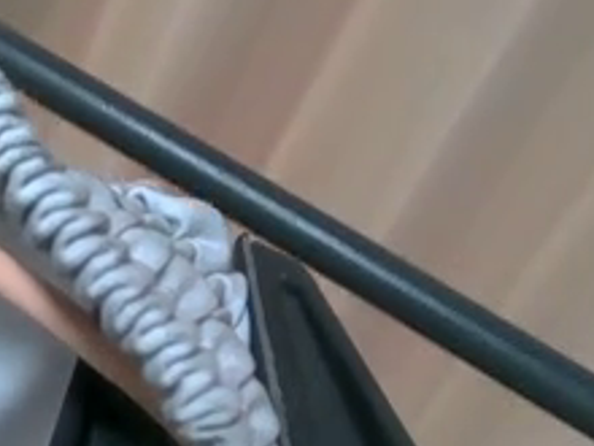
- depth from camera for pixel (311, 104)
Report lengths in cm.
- Around 58.5 cm
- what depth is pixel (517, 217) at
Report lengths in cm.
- Around 58.6 cm
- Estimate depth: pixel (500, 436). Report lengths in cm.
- Around 62.8 cm
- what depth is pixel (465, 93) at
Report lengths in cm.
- Around 56.5 cm
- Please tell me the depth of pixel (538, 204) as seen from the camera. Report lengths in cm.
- Around 58.1 cm
